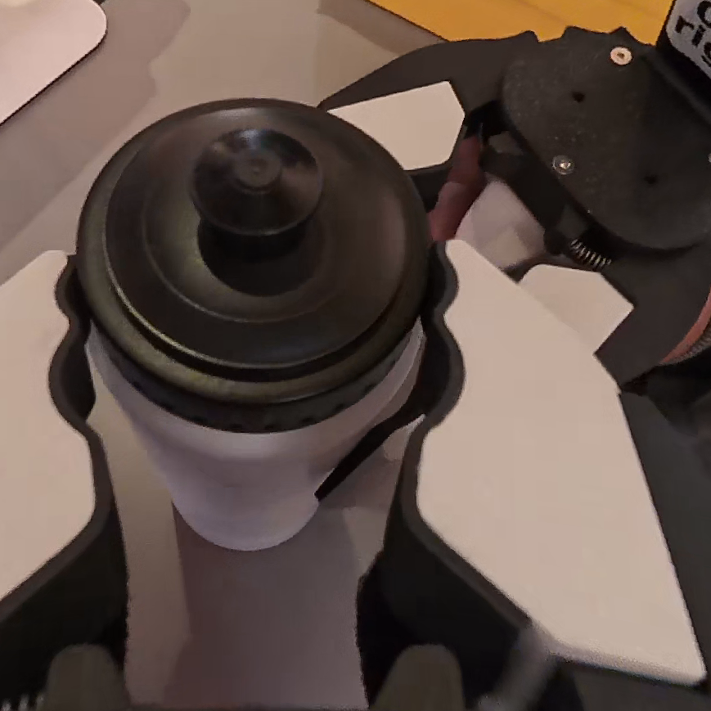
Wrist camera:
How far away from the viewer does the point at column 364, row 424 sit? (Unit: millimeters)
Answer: 130
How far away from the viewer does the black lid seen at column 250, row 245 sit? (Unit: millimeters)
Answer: 102
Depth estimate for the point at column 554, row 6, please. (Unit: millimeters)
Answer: 365
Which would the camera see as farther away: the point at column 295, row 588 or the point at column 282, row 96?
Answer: point at column 282, row 96
